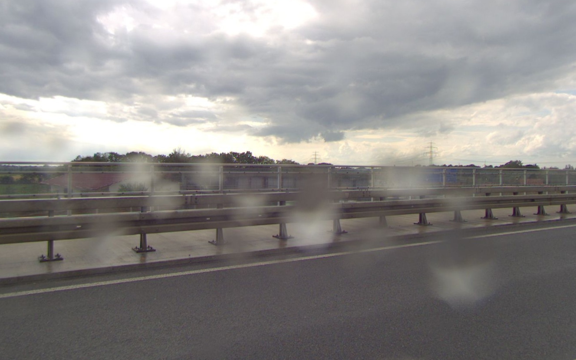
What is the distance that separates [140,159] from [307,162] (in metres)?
4.89

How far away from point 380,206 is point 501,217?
416 centimetres

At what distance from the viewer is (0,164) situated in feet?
26.3

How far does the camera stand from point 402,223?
9.94 m

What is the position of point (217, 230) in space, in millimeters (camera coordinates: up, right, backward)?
(-838, -1226, -7319)

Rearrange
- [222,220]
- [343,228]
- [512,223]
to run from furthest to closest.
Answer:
[512,223] → [343,228] → [222,220]

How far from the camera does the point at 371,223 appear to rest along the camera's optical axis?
9.55 meters

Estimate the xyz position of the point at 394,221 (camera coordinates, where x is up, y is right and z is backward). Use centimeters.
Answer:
(-90, 240, -1009)

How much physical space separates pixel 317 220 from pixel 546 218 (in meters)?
6.52

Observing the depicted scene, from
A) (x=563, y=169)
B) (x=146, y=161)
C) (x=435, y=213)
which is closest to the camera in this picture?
(x=146, y=161)

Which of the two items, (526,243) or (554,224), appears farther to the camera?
(554,224)

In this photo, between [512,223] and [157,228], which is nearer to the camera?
[157,228]

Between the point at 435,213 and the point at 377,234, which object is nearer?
the point at 377,234

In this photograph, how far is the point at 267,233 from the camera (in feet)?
26.5

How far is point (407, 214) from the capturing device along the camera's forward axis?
37.1 ft

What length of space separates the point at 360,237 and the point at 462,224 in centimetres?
313

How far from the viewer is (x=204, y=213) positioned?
6.90 m

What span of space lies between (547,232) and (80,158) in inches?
396

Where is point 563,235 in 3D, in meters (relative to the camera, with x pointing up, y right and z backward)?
(-1.07, 5.56, -9.28)

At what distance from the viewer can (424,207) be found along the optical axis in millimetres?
10020

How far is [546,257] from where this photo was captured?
23.8ft

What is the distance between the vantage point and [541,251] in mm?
7796

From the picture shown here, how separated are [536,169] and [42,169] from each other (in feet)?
64.5
